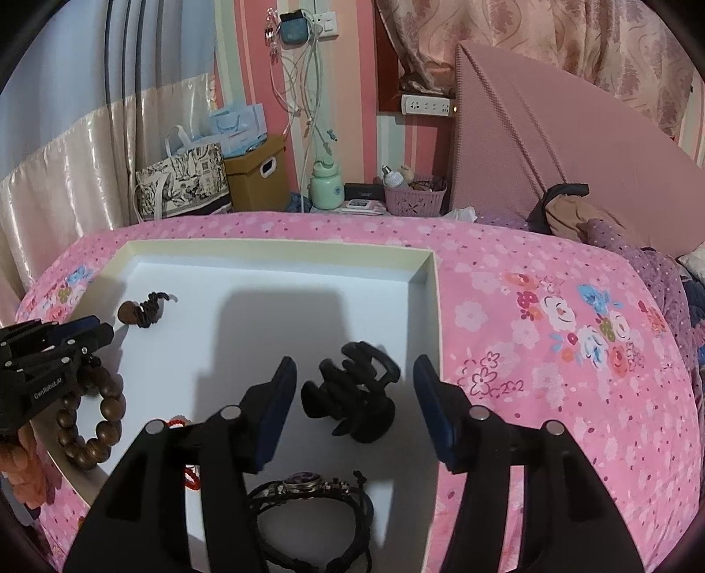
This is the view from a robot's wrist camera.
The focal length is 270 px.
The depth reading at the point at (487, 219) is 69.4 cm.
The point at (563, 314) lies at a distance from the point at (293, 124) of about 89.3 cm.
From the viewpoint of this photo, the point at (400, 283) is 21.0 cm away.
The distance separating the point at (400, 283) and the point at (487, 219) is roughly 62.9 cm.
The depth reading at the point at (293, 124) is 75.9 cm.
